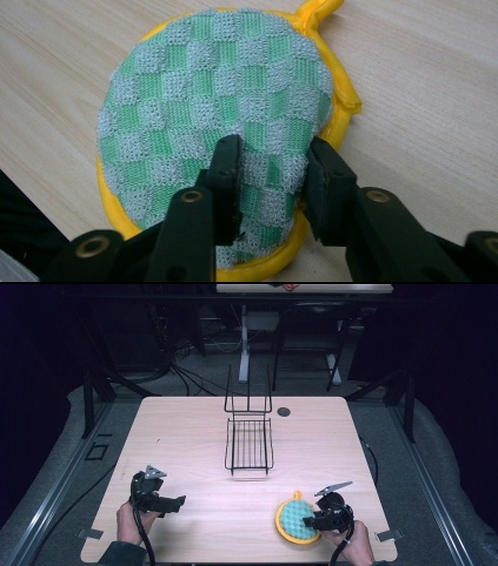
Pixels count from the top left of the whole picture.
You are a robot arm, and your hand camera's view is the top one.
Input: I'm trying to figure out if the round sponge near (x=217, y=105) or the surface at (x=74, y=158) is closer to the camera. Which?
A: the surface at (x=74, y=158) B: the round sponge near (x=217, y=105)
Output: B: the round sponge near (x=217, y=105)
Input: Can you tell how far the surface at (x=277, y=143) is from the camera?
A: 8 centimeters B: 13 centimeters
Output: A: 8 centimeters
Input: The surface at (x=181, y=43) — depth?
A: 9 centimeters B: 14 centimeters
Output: A: 9 centimeters
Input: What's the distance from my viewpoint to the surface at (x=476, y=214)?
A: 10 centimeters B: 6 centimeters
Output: A: 10 centimeters
